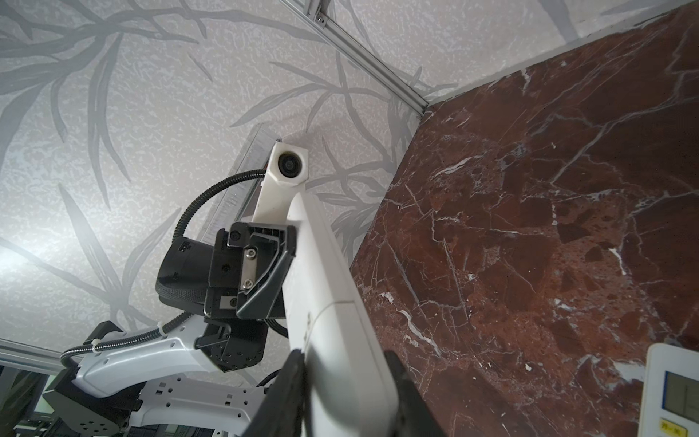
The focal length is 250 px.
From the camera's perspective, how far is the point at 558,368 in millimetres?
241

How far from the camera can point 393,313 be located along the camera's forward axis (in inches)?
18.89

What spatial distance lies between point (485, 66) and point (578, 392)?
56.1cm

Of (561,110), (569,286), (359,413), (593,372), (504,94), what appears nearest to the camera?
(359,413)

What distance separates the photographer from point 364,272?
63.4 cm

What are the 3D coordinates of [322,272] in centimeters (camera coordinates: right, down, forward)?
(-0.7, 2.0, 10.2)

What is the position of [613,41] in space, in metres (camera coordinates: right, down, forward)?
(0.361, -0.222, 0.326)

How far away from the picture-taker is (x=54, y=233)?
0.576m

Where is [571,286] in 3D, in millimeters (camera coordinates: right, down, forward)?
(244, 65, 260)

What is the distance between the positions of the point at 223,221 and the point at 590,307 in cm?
62.3

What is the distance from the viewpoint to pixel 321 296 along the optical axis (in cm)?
9.5

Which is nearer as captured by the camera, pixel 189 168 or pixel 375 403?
pixel 375 403

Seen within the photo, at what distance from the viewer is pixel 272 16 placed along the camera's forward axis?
628 millimetres

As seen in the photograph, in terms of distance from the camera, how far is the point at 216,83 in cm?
61.8

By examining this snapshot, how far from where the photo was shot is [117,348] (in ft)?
1.022

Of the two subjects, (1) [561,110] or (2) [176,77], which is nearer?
(1) [561,110]

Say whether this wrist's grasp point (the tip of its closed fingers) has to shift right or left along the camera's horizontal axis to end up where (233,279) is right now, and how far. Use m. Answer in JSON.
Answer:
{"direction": "left", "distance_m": 0.080}

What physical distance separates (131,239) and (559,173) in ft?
2.857

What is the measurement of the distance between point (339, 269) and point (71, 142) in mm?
779

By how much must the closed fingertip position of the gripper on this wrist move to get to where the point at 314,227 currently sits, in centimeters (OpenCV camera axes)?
(-1.3, -4.7, 3.4)

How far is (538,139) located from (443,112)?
0.973ft

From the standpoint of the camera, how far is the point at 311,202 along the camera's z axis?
0.492ft

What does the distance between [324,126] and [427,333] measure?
0.562 m

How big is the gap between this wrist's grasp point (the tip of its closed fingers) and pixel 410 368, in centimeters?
36.2

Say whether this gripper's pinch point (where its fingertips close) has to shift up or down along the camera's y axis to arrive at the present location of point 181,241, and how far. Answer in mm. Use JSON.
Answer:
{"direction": "up", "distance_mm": 30}

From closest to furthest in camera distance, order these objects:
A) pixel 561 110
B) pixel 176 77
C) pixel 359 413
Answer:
1. pixel 359 413
2. pixel 561 110
3. pixel 176 77

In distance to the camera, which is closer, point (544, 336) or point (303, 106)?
point (544, 336)
